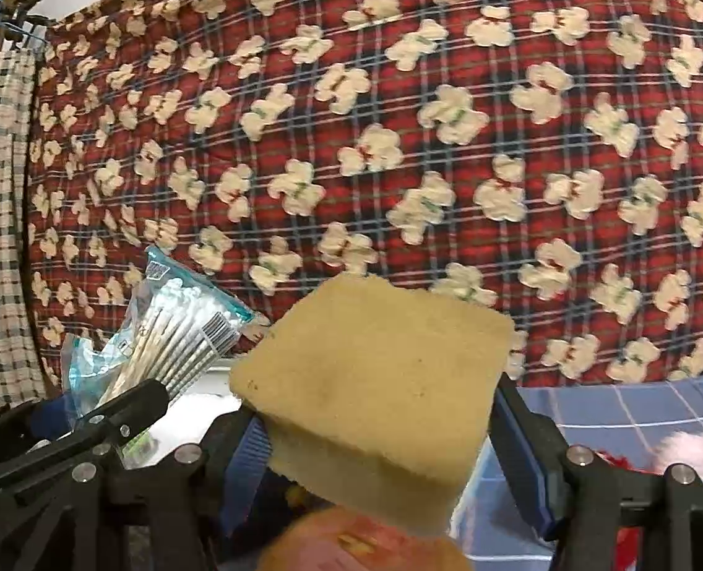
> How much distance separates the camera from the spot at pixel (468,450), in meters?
The spot at pixel (468,450) appears at a camera distance of 0.082 metres.
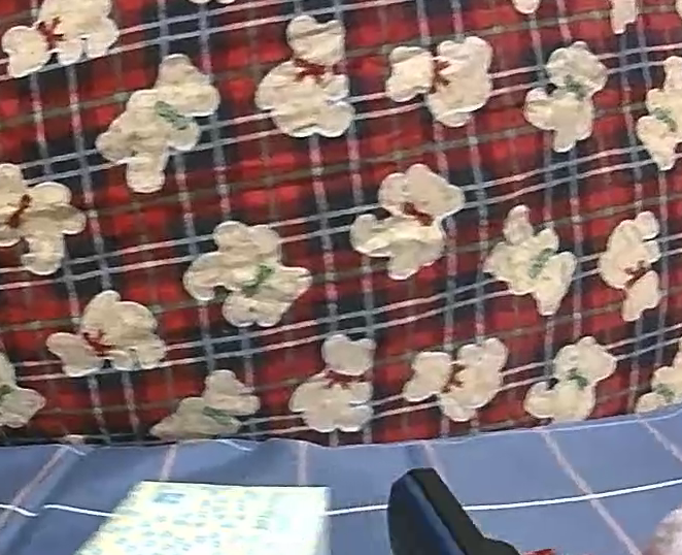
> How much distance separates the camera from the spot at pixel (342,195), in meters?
The spot at pixel (342,195) appears at a camera distance of 0.405 metres.
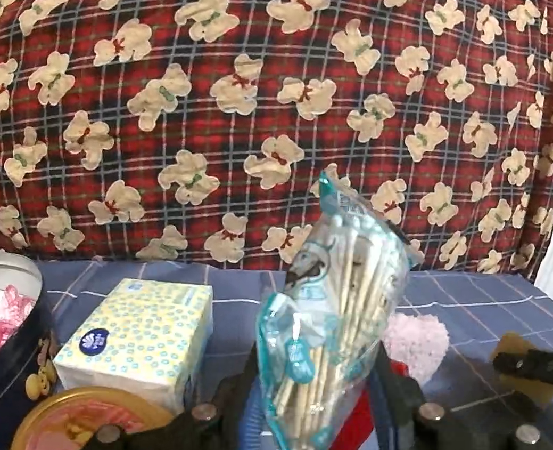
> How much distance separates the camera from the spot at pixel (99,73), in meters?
The spot at pixel (99,73) appears at a camera distance of 0.329 metres.
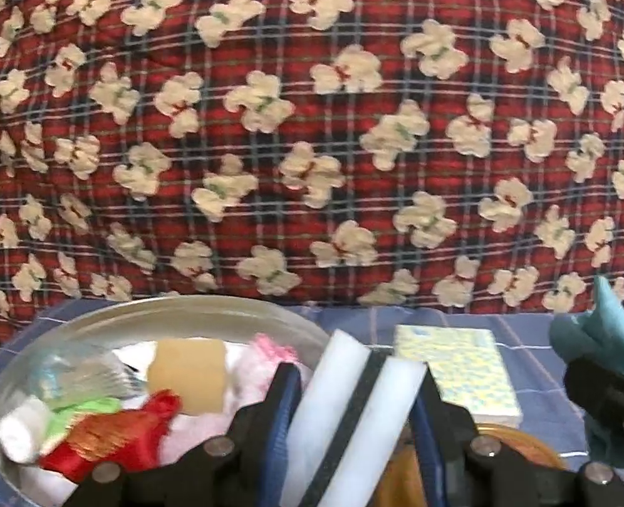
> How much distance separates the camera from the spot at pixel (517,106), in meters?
The spot at pixel (517,106) appears at a camera distance of 0.404 metres.
